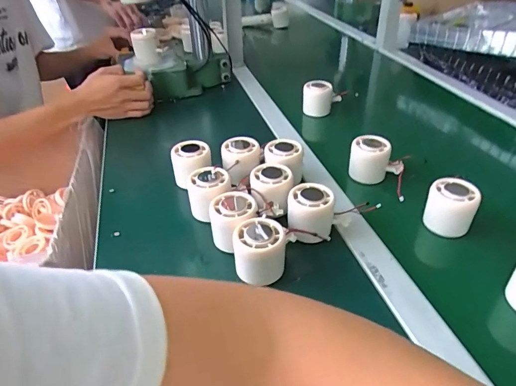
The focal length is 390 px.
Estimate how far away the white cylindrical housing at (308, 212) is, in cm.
47.1
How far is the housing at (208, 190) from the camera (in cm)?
50.6
